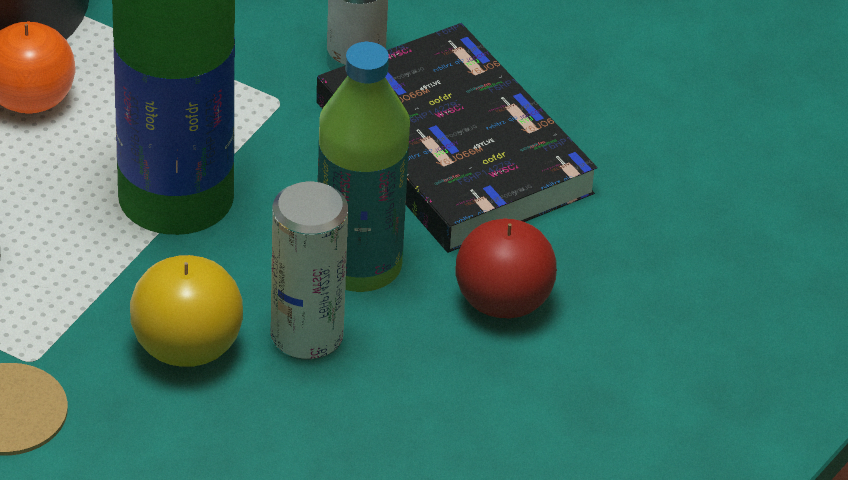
Is the bottle seen at 367,165 less than 5 ft out from the lens? True or false?
False
Tell me how far into the scene point 470,186 sits, measured from the camera.
8.0 ft or so.
How long would a straight line from the book seen at 474,138 to the bottle seen at 367,165 be?
They're about 0.6 ft apart.
